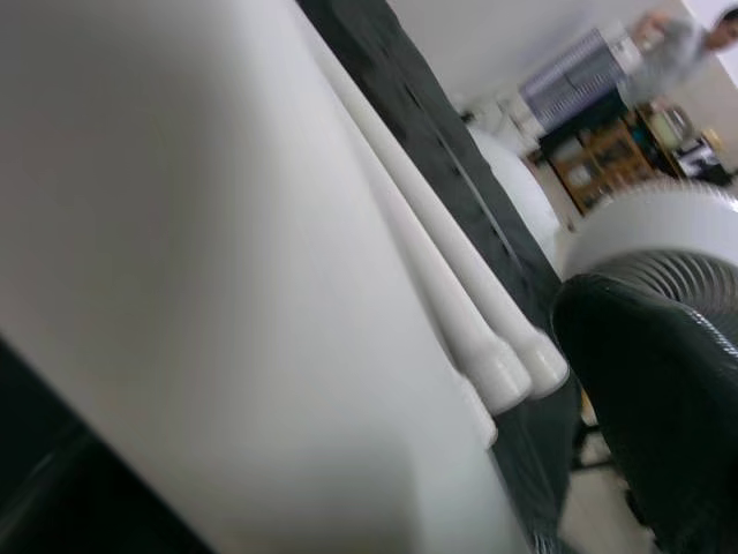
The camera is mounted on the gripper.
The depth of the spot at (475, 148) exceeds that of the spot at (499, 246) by 14.5 cm.
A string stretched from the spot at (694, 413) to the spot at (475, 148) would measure 67.0 cm.
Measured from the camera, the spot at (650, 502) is 6.9 cm away.
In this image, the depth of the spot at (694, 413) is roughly 6.1 cm.
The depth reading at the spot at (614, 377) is 7.9 cm.
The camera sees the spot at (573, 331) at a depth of 9.1 cm.
